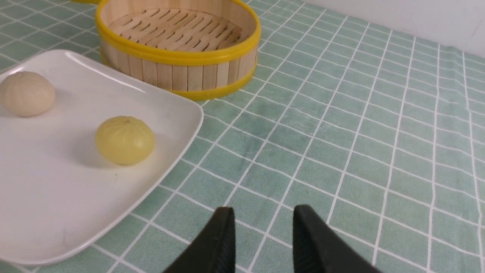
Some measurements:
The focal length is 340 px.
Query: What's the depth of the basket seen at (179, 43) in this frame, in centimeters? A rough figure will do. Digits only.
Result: 50
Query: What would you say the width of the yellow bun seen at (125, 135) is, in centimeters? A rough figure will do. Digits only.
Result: 5
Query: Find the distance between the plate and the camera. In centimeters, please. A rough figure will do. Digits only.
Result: 31
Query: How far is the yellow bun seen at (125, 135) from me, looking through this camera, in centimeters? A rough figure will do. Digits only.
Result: 32
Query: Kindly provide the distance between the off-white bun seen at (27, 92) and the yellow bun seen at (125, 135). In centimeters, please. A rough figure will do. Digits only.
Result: 13
